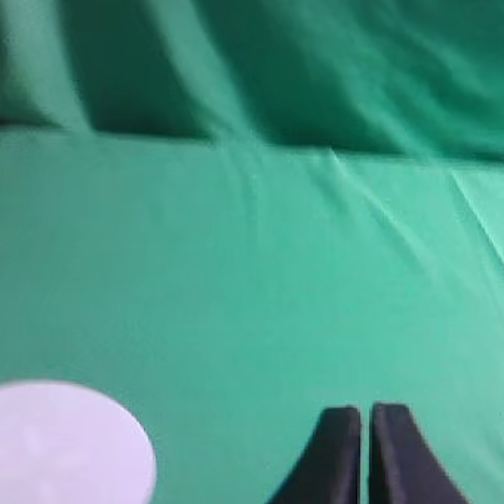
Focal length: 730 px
Input: What's the distance between the gripper's fingertips and the round white plate at (33, 475)?
Output: 32.3 cm
